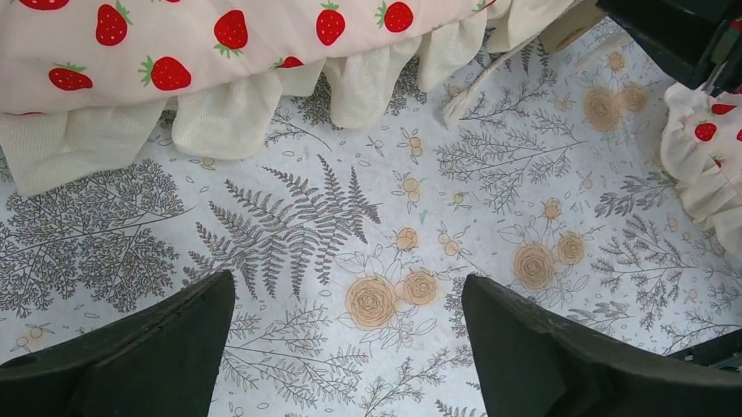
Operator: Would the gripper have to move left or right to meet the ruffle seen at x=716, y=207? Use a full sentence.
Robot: Compared with the jaws, the ruffle seen at x=716, y=207 is off to the right.
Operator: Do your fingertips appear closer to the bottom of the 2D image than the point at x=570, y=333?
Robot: No.
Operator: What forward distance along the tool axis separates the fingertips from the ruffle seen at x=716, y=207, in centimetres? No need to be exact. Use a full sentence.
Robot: The approach-axis offset between the TCP and the ruffle seen at x=716, y=207 is 19 cm.
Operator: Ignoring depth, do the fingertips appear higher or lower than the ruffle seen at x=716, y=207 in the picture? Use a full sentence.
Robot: The fingertips are lower in the picture.
